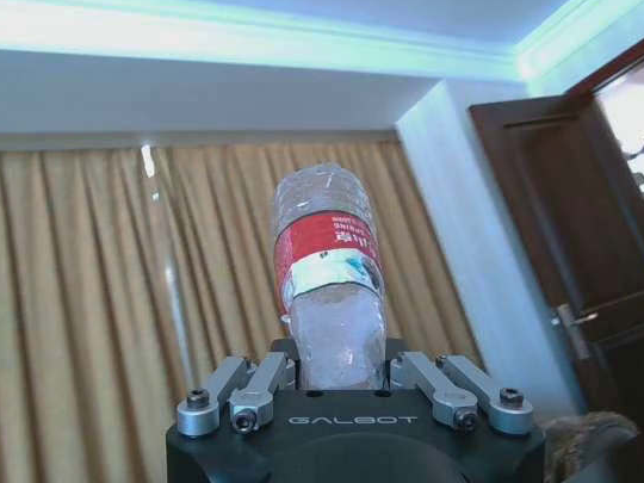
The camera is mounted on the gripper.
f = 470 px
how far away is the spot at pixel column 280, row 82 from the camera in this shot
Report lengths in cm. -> Looks like 210.5 cm.
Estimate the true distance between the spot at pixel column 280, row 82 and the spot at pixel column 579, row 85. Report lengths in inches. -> approx 65.2 in
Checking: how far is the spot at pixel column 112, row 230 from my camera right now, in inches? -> The camera is 87.3 in from the spot at pixel column 112, row 230.
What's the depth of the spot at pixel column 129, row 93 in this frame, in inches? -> I'd estimate 74.0 in.
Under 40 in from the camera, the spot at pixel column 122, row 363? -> nope
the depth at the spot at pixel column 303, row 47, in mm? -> Depth: 2057 mm.
